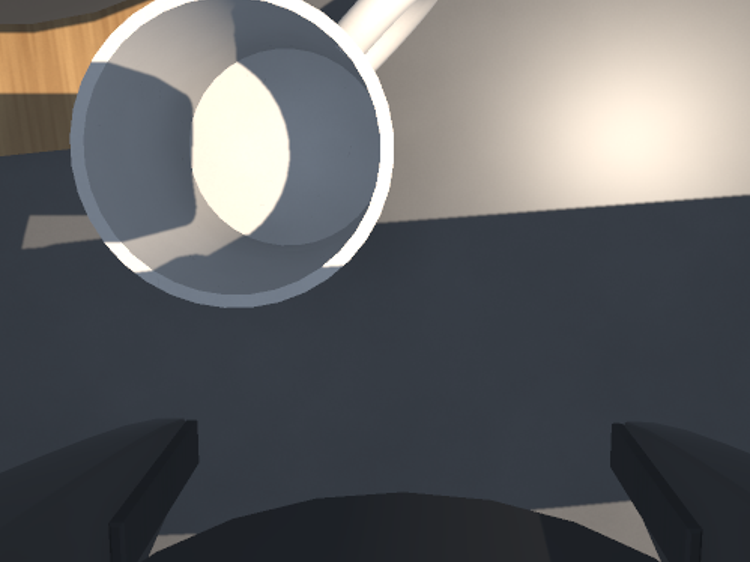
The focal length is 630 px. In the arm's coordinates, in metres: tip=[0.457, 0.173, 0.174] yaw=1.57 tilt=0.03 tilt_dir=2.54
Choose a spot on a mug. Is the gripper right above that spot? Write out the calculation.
Mug: pixel (245, 132)
Going straight down, the gripper lands at: (399, 306)
Error right in the picture ≈ -0.052 m
Error up in the picture ≈ 0.060 m
Picture right, in the arm's axes = (cos(yaw), sin(yaw)) = (cos(1.57), sin(1.57)) = (0.001, 1.000)
Picture up, in the arm's axes = (-sin(yaw), cos(yaw)) = (-1.000, 0.001)
Move = error right * picture right + error up * picture up = -0.052 * (0.001, 1.000) + 0.060 * (-1.000, 0.001) = (-0.060, -0.052) m
Target = tip + move = (0.457, 0.173) + (-0.060, -0.052) = (0.397, 0.121) m
Length of the move = sqrt((-0.060)^2 + (-0.052)^2) = 0.079 m
Lined up (within 0.02 m)? 0.079 >= 0.02, so no
